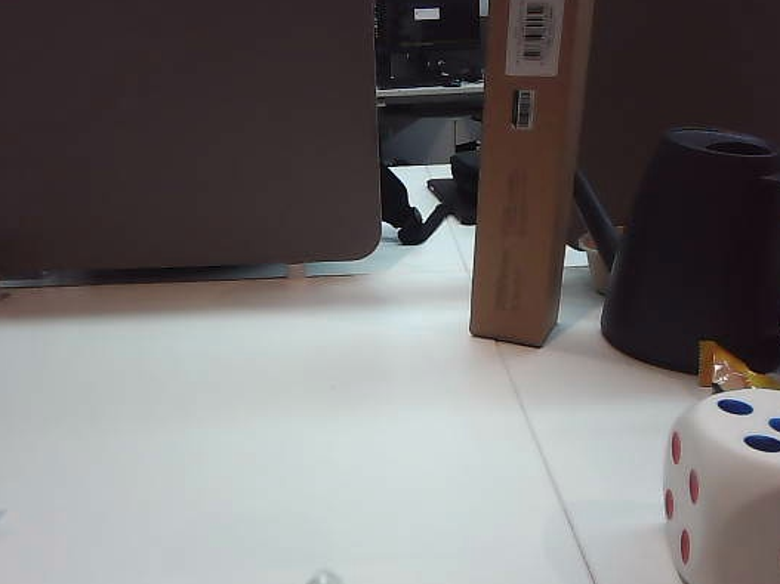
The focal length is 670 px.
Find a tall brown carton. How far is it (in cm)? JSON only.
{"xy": [530, 169], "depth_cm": 54.4}
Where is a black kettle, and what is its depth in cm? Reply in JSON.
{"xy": [708, 250], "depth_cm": 52.0}
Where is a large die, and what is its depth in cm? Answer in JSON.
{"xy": [760, 501], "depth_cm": 28.8}
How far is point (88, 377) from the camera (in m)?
0.571
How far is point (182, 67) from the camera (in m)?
0.670
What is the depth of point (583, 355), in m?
0.588
